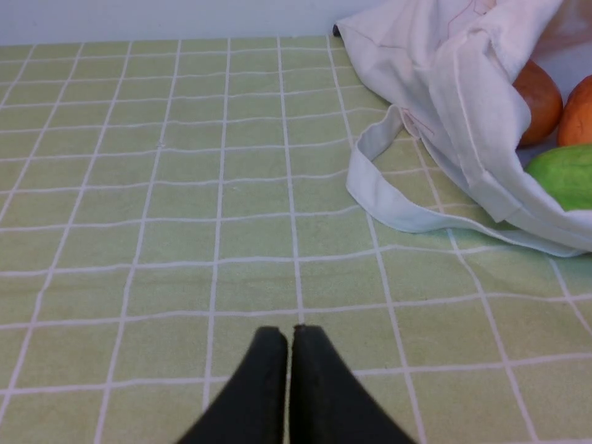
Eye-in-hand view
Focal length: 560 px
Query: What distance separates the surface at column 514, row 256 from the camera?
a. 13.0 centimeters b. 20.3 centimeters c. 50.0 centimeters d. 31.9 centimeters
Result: d
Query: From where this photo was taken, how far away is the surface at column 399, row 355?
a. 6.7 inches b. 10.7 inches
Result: b
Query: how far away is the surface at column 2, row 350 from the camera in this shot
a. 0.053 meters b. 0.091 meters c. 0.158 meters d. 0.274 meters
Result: d
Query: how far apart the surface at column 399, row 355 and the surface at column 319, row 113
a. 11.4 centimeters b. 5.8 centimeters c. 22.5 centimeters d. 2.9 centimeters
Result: c
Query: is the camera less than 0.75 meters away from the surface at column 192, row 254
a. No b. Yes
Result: b
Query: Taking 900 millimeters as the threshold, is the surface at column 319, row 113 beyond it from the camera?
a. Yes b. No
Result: b
